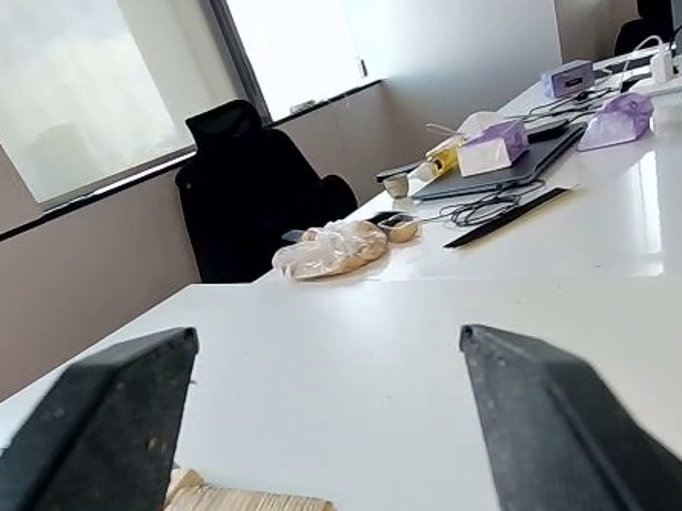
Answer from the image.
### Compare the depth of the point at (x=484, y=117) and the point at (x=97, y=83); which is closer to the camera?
the point at (x=484, y=117)

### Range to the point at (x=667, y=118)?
approx. 873 mm

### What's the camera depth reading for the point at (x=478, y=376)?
approx. 95 mm

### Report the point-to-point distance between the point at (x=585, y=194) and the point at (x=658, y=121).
approx. 323 mm

